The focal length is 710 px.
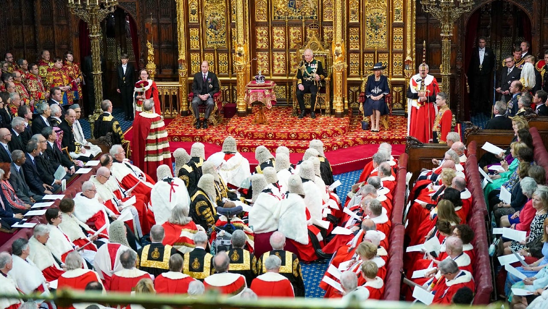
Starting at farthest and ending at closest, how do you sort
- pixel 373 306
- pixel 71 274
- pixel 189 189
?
pixel 189 189
pixel 71 274
pixel 373 306

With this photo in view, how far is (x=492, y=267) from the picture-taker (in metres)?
7.56

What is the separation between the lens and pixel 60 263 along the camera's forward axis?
7867 mm

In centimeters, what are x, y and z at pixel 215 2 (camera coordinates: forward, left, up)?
(1677, 138, 356)

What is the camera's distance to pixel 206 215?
9.26 metres

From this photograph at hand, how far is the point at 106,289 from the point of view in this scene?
747cm

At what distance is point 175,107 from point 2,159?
7.04m

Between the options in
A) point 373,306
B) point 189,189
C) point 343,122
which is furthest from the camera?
point 343,122

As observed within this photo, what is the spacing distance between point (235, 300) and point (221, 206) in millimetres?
7991

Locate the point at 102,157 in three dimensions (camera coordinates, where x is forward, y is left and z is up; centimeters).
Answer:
(1012, 243, -5)

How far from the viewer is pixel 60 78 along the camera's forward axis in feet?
54.3

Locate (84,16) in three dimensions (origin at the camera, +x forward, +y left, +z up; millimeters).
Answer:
(13336, 3548, 2564)

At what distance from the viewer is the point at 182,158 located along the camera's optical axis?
10602 mm

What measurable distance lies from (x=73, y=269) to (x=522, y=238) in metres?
4.68

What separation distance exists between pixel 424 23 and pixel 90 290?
12044 millimetres

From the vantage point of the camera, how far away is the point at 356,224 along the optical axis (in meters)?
9.04

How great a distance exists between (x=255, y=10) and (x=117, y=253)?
1031cm

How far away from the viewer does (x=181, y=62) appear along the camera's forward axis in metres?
16.7

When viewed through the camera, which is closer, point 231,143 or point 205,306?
point 205,306

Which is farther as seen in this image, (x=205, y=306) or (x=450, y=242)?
(x=450, y=242)

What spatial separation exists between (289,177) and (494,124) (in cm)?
423

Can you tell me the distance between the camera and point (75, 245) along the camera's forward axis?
8.46 m

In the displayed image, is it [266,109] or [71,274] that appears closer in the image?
[71,274]
